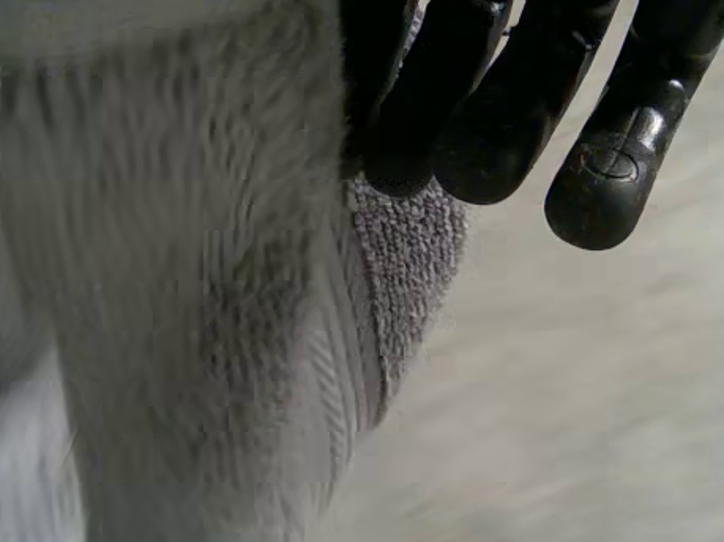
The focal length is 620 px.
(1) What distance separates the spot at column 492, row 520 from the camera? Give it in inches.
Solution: Its depth is about 21.0 in.
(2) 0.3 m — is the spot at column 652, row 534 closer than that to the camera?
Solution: No
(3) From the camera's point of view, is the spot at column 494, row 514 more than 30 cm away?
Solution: Yes
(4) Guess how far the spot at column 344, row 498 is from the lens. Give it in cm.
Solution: Approximately 54.5 cm.
